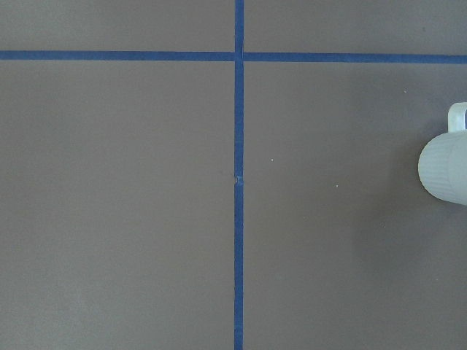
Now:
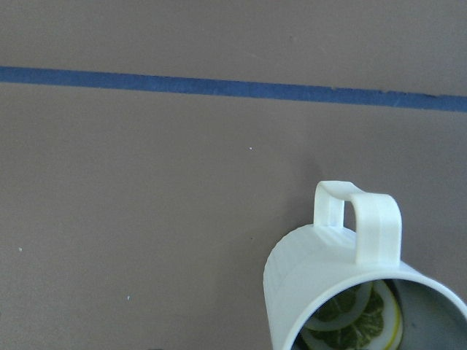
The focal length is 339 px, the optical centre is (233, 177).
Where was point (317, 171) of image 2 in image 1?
[444, 103]
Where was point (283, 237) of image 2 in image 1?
[428, 142]
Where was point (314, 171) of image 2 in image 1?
[442, 103]
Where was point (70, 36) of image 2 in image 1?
[300, 33]
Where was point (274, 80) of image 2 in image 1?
[416, 52]
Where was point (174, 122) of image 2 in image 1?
[360, 79]
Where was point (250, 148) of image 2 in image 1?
[405, 92]
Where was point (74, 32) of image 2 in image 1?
[302, 31]
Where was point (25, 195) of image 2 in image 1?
[275, 127]
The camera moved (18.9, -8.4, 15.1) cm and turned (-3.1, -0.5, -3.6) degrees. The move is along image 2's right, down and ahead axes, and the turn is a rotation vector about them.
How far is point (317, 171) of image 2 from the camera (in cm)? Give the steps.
Match in image 1: (444, 103)
Lens distortion: small
Without the rotation = (444, 103) rotated by (3.1, 0.5, 3.6) degrees = (456, 97)
Disparity in x = 456 - 317 = 139 px
Pixels from centre = 456 - 233 = 223 px
Depth = (focal length * move right - pixels from centre * move ahead) / disparity = (339 * 18.9 - 223 * 15.1) / 139 = (6407.1 - 3367.3) / 139 = 3039.8 / 139 = 21.9 cm
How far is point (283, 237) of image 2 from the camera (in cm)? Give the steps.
Match in image 1: (428, 142)
Lens distortion: small
Without the rotation = (428, 142) rotated by (3.1, 0.5, 3.6) degrees = (436, 136)
Disparity in x = 436 - 283 = 153 px
Pixels from centre = 436 - 233 = 203 px
Depth = (focal length * move right - pixels from centre * move ahead) / disparity = (339 * 18.9 - 203 * 15.1) / 153 = (6407.1 - 3065.3) / 153 = 3341.8 / 153 = 21.8 cm
